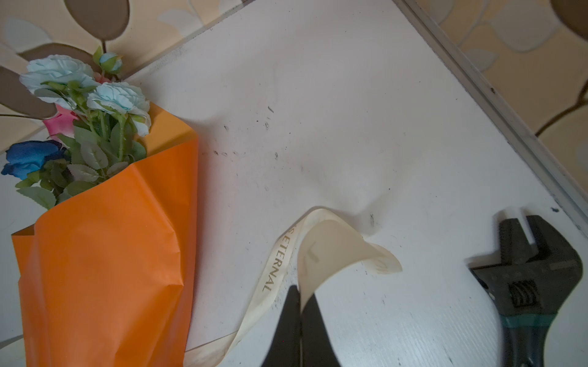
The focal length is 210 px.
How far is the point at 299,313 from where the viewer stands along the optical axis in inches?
2.90

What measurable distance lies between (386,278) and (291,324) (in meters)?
0.19

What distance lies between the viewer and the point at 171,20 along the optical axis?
357 mm

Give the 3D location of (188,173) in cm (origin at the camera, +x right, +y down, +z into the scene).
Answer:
(-12.9, -0.6, 23.7)

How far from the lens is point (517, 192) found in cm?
21.3

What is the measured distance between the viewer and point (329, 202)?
0.25 m

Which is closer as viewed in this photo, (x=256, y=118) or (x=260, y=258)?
(x=260, y=258)

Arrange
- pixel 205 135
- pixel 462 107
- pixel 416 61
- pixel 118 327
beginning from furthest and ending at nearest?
pixel 205 135 → pixel 416 61 → pixel 462 107 → pixel 118 327

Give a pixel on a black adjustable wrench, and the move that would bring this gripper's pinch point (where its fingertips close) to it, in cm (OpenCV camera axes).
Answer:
(527, 273), offset (20.6, 2.9, 9.0)

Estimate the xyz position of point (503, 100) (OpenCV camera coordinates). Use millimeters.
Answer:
(281, -102, 284)

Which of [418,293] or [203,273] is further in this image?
[203,273]

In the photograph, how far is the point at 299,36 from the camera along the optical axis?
0.32 meters

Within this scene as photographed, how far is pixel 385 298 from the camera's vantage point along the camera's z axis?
0.21 metres

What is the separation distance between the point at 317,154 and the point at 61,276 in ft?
0.93

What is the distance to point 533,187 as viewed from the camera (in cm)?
21.1

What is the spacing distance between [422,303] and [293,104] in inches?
10.52

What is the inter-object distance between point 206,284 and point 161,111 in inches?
10.29

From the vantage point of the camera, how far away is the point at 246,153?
286 mm
